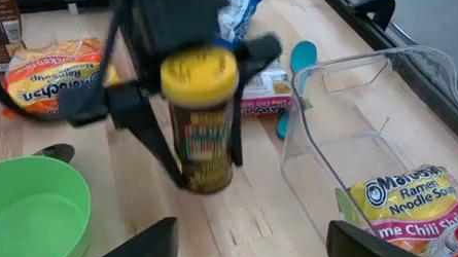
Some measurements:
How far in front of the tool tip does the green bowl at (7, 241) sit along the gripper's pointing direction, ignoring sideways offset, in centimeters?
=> Along where the gripper points, the separation between its tips and the green bowl at (7, 241) is 15.8 centimeters.
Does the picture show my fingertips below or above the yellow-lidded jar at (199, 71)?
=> In the picture, the fingertips are below the yellow-lidded jar at (199, 71).
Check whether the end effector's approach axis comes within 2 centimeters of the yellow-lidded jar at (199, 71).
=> No
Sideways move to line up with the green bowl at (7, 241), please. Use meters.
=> Lining my fingers up with the green bowl at (7, 241) takes a sideways move of 0.202 meters to the left.
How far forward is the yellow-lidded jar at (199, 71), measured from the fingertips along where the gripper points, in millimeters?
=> For the fingertips to be even with the yellow-lidded jar at (199, 71), the arm must advance 117 millimeters.
